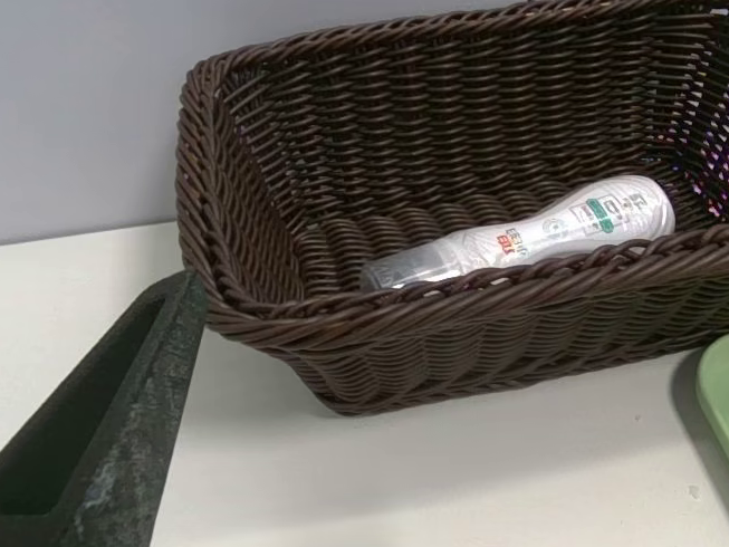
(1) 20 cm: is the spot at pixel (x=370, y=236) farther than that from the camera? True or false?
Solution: True.
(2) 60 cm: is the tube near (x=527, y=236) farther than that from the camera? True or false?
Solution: False.
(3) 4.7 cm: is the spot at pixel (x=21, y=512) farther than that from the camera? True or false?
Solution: True.
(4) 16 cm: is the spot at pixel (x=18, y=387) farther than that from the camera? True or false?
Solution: True.
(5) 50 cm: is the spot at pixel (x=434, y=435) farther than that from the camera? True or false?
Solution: False.
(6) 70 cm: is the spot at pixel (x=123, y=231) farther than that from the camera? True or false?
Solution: False.
